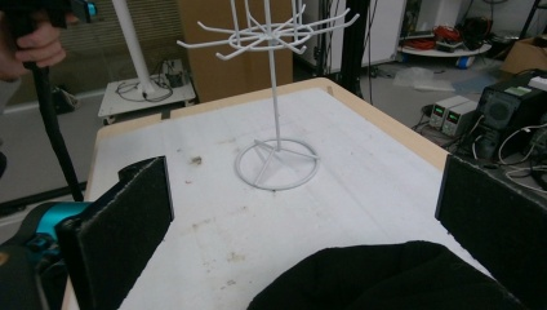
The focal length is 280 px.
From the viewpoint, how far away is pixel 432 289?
197 millimetres

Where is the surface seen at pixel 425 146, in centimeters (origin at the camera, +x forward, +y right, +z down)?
(47.5, 25.8, -1.4)

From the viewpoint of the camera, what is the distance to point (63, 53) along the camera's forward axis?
41.5 cm

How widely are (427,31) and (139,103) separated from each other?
8.418 feet

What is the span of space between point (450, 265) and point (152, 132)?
537mm

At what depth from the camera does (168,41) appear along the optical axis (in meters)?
2.349

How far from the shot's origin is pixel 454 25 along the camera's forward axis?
8.622 feet

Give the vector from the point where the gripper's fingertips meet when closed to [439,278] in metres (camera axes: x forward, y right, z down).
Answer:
(0.093, 0.114, 0.085)

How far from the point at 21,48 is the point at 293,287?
1.527ft

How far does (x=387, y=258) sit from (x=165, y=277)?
0.759 feet

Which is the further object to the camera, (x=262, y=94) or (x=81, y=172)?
(x=81, y=172)

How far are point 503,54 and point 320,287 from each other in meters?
3.138

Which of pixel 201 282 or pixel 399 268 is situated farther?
pixel 201 282

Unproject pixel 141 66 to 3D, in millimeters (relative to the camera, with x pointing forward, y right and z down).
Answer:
(2080, -983, -656)

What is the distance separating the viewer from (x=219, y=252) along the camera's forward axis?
12.89 inches

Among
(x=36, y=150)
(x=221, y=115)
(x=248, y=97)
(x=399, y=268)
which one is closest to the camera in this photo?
(x=399, y=268)

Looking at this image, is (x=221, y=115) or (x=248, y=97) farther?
(x=248, y=97)

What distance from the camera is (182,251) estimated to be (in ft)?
1.088

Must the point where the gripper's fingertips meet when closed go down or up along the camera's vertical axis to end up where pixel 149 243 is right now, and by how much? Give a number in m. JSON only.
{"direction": "down", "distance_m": 0.019}

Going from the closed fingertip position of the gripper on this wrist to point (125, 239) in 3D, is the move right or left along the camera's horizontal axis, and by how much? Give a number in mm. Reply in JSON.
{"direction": "left", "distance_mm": 45}

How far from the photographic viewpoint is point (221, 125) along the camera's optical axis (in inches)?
22.62

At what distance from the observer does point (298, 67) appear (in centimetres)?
262.2

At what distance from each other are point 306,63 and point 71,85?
202.0 cm

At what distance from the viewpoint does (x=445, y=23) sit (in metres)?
2.542

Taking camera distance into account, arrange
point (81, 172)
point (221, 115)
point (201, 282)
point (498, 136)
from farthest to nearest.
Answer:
point (81, 172), point (498, 136), point (221, 115), point (201, 282)

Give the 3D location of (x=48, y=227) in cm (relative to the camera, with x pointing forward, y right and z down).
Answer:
(33.1, -26.8, 8.7)

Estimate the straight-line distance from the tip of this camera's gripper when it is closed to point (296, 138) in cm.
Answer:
40.8
